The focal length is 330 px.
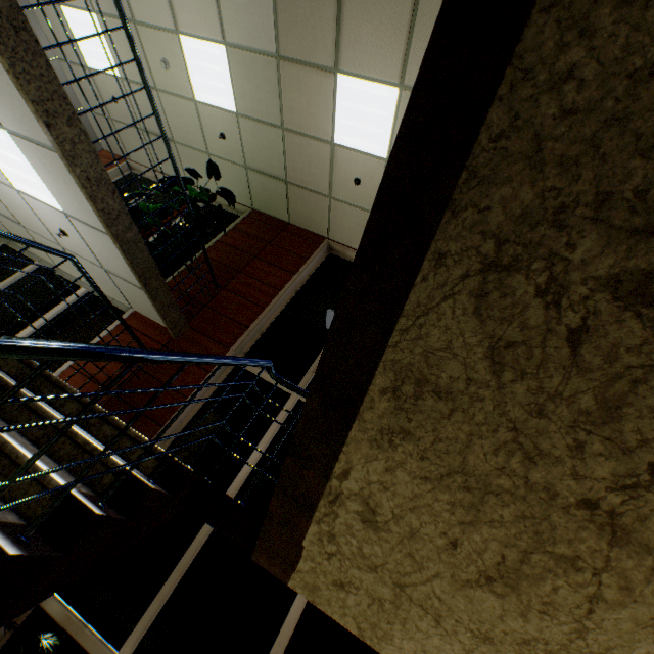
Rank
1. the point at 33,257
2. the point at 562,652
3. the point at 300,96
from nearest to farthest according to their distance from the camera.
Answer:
the point at 562,652, the point at 300,96, the point at 33,257

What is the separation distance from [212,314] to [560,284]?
5.60 metres

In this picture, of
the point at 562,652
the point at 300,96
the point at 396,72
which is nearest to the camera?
the point at 562,652

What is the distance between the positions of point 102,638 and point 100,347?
4.28 metres

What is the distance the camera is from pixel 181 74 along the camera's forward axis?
19.7 feet

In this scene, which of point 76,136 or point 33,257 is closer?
point 76,136

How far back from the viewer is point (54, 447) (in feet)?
6.24

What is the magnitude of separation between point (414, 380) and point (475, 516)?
0.59 metres

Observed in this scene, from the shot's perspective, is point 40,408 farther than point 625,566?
Yes

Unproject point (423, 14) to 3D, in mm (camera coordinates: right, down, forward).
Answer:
(1123, -3630, 3803)

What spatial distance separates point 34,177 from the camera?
3873 millimetres

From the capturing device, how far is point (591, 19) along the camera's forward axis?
2.54 ft

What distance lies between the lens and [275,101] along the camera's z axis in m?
5.47

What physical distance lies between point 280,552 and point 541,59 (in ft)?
7.44

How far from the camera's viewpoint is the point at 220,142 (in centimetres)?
670

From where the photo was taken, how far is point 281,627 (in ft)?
11.7

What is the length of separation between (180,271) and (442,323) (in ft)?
20.7

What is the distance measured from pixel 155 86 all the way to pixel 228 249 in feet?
11.4

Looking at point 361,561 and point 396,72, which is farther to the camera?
point 396,72

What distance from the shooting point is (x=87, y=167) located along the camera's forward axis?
320cm

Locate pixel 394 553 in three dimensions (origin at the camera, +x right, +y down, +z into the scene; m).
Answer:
(0.30, 1.01, 1.47)

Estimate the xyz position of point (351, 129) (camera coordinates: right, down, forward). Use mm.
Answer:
(380, -3127, 5172)

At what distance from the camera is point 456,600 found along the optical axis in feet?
4.61
